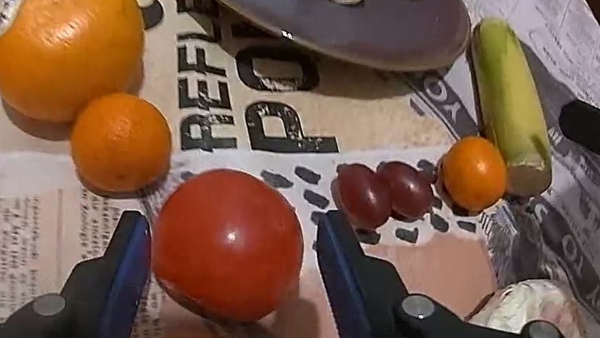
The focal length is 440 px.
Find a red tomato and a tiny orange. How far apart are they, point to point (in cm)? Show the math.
Red tomato: pixel (225, 237), depth ≈ 11.9 cm
Tiny orange: pixel (474, 173), depth ≈ 16.8 cm
Difference across the image ≈ 10.6 cm
Depth difference = 16.8 − 11.9 = 4.9 cm
Distance = √(difference across the image² + depth difference²) = √(10.6² + 4.9²) = 11.7 cm
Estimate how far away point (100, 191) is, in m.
0.158
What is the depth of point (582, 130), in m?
0.147
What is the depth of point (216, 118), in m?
0.182
